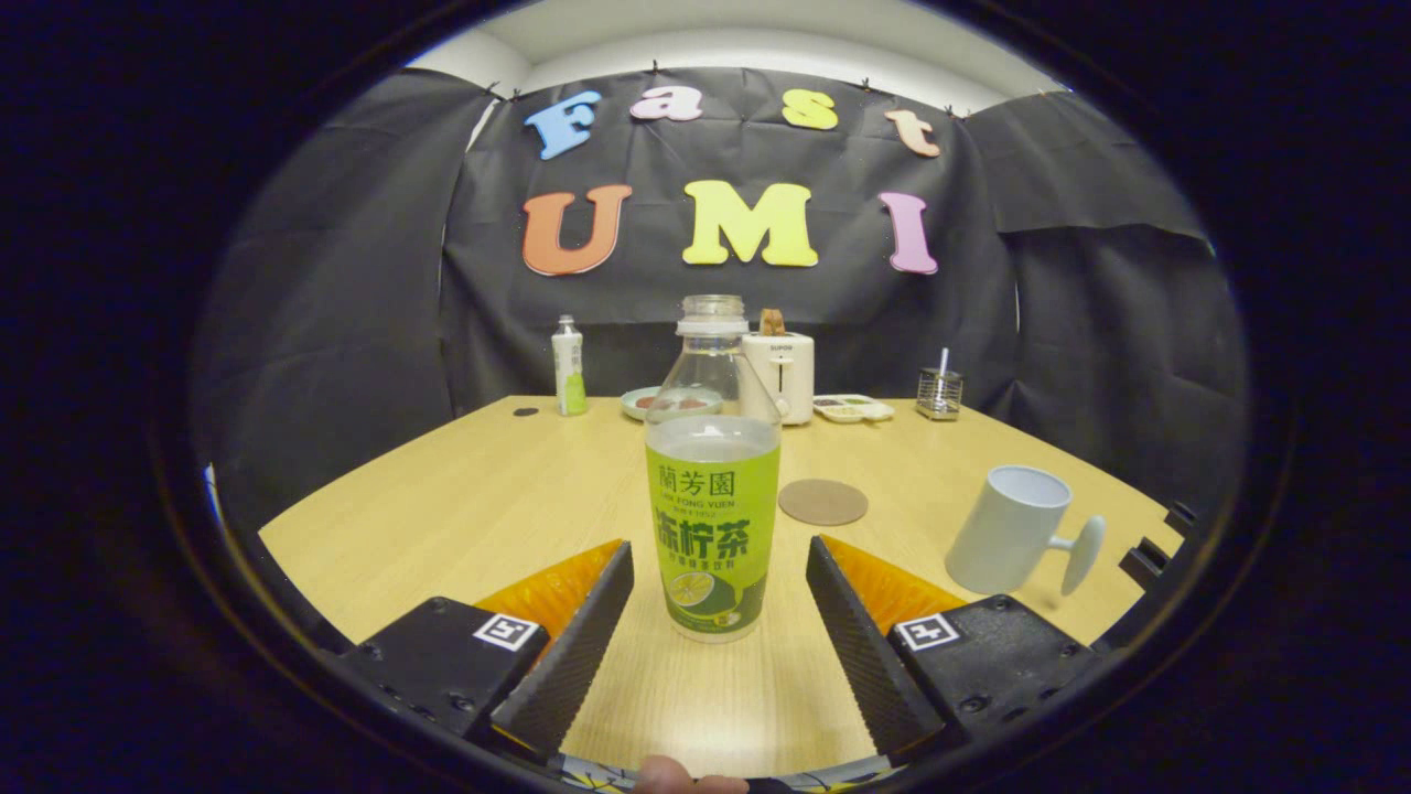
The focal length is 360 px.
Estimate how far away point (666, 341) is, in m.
0.835
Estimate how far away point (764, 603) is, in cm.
19.8
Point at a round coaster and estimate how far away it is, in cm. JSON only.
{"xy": [825, 503], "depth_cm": 31.9}
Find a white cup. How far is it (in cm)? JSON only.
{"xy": [1001, 514], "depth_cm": 16.2}
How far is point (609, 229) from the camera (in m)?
0.760
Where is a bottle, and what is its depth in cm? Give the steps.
Position in the image: (712, 415)
Edges: (648, 468), (777, 468)
Size in pixels = 777 - 648 = 129 px
Real size: about 5.2 cm
Distance from the camera = focal length * real size / size in pixels = 360 * 5.2 / 129 = 14.5 cm
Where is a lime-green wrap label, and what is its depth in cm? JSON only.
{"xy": [712, 497], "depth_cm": 13.2}
